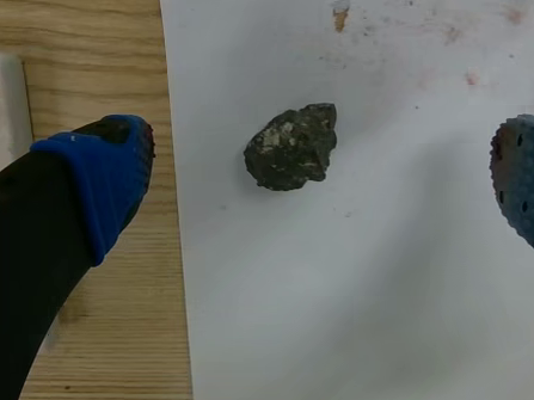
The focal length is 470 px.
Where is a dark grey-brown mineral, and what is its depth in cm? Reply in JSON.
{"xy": [289, 154], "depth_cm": 12.9}
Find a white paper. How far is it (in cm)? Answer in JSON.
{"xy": [376, 288], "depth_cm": 15.9}
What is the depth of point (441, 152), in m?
0.144
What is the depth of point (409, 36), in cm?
13.4
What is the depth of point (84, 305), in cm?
16.5
